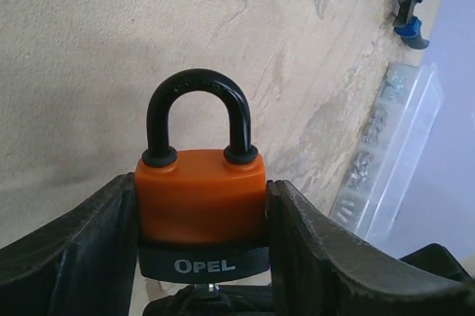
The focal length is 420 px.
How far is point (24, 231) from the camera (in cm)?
15.4
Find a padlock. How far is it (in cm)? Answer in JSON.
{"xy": [199, 187], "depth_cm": 12.7}
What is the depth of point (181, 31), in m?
0.185
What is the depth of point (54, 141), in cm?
15.1
